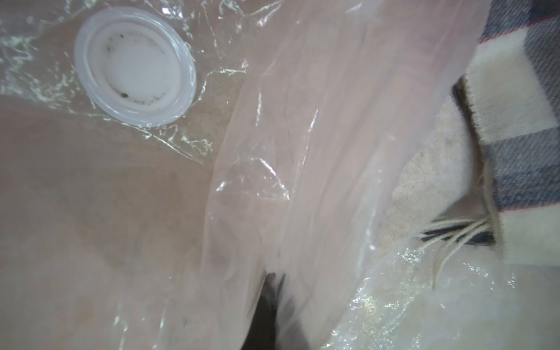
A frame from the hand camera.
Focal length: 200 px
The spot at (258, 333) closer than the spot at (402, 274)?
Options: Yes | No
-> Yes
What's the depth to the spot at (459, 274)?
Options: 0.687 m | 0.196 m | 0.367 m | 1.288 m
-> 0.196 m
Which is closer to where the photo was taken from, the spot at (186, 95) or the spot at (442, 255)?
Options: the spot at (186, 95) | the spot at (442, 255)
-> the spot at (186, 95)
Is the spot at (416, 271) nearer than 0.3 m to the camera or not?
Options: No | Yes
-> Yes
Could you estimate how far the spot at (201, 116) is from the camera?
Options: 0.113 m | 0.028 m | 0.056 m
-> 0.113 m
What's the 3D distance the spot at (416, 271) to the spot at (442, 255)?
Options: 0.013 m | 0.029 m
-> 0.029 m
